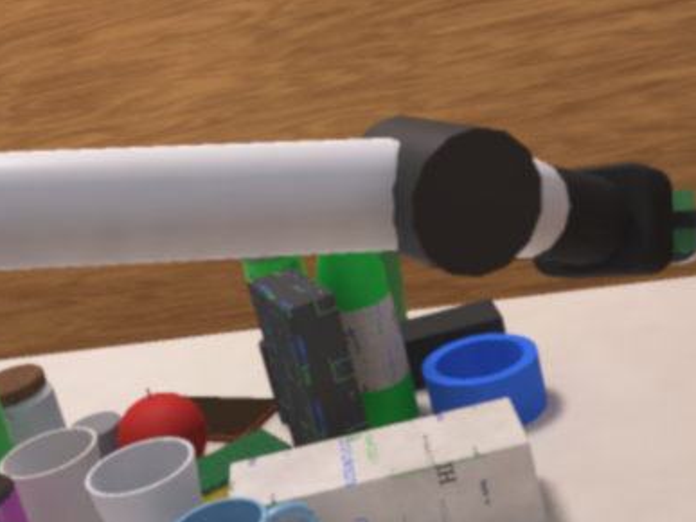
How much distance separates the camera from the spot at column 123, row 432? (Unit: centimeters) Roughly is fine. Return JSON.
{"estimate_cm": 99}
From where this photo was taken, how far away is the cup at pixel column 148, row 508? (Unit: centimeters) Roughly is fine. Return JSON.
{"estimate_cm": 79}
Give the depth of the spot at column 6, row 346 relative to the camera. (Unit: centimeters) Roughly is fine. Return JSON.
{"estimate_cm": 165}
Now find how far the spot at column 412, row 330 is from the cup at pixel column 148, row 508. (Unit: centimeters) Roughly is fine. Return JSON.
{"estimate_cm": 35}
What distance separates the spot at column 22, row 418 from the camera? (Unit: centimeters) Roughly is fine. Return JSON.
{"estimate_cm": 103}
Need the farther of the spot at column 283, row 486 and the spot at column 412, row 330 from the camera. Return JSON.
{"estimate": "spot at column 412, row 330"}
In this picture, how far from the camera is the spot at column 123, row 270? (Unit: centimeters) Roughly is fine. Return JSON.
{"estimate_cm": 155}
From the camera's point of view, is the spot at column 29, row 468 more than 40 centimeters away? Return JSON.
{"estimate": true}
